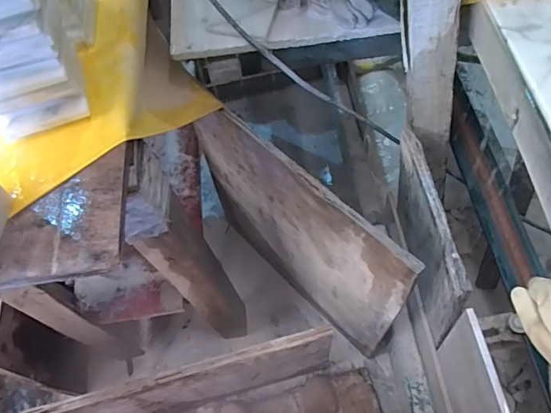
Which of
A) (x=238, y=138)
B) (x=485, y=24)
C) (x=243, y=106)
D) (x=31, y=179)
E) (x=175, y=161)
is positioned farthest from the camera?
(x=243, y=106)

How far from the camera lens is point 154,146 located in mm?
1129

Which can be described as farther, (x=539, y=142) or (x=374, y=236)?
(x=374, y=236)

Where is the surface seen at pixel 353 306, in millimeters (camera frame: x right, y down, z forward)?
(164, 211, 927)

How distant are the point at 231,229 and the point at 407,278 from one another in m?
0.809

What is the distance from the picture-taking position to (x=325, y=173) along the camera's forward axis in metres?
1.422

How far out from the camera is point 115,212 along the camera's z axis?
0.498m

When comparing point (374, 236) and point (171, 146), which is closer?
point (374, 236)

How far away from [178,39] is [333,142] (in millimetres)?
811

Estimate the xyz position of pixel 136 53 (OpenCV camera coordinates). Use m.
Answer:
(-0.190, -0.210, 0.620)

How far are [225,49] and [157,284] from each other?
50.0cm

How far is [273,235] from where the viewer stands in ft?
3.487

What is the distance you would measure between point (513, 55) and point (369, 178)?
2.185 ft

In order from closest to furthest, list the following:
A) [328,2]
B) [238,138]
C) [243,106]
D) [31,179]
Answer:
[31,179], [328,2], [238,138], [243,106]

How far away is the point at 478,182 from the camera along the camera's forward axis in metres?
0.791

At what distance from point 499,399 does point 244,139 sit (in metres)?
0.545

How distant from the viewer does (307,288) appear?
1125 millimetres

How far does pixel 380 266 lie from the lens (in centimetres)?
68.5

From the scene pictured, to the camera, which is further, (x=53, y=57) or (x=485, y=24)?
(x=485, y=24)

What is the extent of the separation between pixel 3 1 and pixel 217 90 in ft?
3.918

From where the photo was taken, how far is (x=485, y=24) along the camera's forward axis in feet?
2.017

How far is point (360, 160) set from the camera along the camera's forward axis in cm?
121.5

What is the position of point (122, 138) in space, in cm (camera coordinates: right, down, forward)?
(-18.3, -8.2, 54.3)
